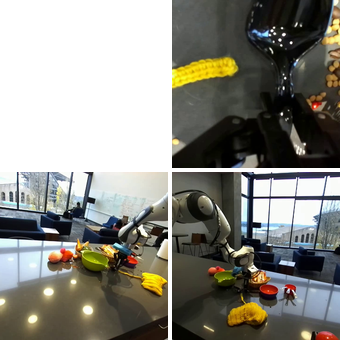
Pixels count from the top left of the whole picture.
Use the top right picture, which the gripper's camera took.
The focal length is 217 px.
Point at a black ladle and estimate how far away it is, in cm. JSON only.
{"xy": [287, 16], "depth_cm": 14.1}
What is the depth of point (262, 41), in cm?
14.9
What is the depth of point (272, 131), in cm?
10.5
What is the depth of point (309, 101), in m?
0.186
